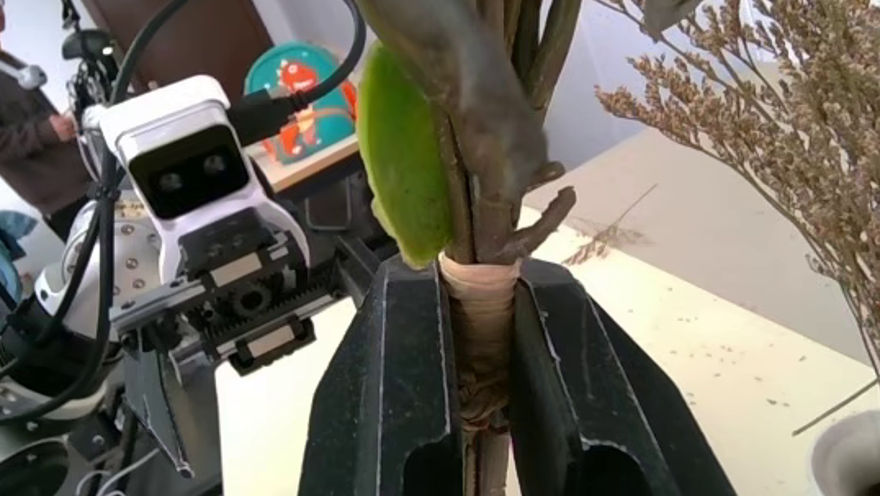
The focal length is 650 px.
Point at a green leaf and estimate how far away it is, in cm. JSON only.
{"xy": [396, 123], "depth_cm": 7.1}
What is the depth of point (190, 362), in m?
0.263
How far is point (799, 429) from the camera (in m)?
0.347
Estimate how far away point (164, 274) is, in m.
0.265
